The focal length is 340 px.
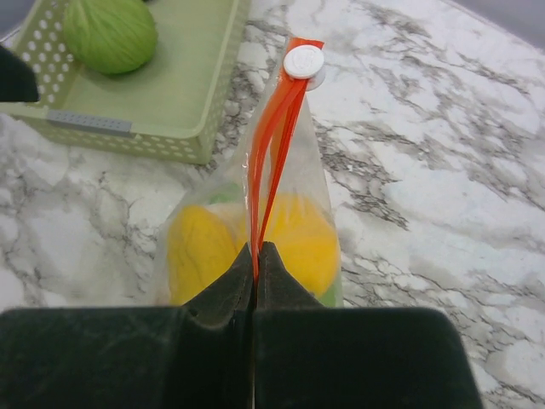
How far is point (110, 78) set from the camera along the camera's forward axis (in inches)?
16.21

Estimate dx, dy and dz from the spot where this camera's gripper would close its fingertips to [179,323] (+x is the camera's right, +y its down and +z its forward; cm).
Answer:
(-0.4, -0.7, -11.2)

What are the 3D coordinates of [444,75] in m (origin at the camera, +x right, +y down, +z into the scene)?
(0.219, -0.169, 0.428)

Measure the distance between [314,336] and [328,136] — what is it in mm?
378

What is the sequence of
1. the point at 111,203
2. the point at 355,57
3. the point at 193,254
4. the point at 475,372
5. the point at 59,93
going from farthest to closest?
1. the point at 355,57
2. the point at 59,93
3. the point at 111,203
4. the point at 475,372
5. the point at 193,254

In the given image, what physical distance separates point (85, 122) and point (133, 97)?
12.0 cm

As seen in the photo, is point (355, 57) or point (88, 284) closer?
point (88, 284)

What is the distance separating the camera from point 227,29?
339 mm

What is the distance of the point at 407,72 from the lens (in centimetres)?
42.8

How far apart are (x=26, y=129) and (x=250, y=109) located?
0.266 metres

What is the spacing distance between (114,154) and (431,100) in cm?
38.7

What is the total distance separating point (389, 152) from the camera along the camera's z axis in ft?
1.270

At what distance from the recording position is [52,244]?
344mm

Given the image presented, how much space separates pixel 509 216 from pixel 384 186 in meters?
0.140

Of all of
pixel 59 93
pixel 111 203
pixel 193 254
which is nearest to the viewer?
pixel 193 254

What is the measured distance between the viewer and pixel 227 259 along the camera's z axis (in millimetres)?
203

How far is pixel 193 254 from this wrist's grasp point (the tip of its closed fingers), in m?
0.077

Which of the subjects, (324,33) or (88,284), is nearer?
(88,284)

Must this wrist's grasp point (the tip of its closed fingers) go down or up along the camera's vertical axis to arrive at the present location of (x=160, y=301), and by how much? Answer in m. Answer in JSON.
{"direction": "down", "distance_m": 0.074}

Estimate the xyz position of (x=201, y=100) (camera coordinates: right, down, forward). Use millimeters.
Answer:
(-89, -128, 405)

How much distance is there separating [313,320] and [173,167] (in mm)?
368

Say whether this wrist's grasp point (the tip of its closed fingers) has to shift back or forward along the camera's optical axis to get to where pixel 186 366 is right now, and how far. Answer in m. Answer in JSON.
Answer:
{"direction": "back", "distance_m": 0.110}

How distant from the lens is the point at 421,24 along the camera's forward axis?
0.457 metres

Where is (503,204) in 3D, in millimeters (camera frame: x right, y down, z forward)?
(255, -2, 368)

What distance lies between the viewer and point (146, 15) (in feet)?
1.210

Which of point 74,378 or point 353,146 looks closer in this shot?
point 74,378

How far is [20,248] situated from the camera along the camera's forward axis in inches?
13.50
